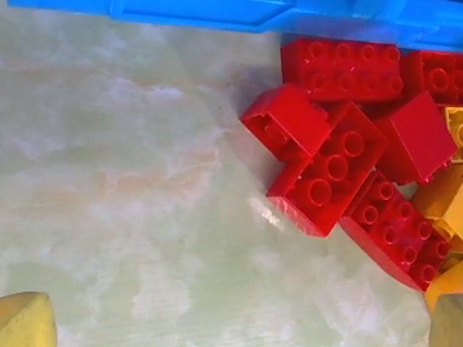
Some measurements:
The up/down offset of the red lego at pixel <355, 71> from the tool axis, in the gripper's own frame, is 0.03 m down.
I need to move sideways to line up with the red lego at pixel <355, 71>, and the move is 0.06 m to the right.
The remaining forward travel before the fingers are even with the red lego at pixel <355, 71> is 0.18 m.
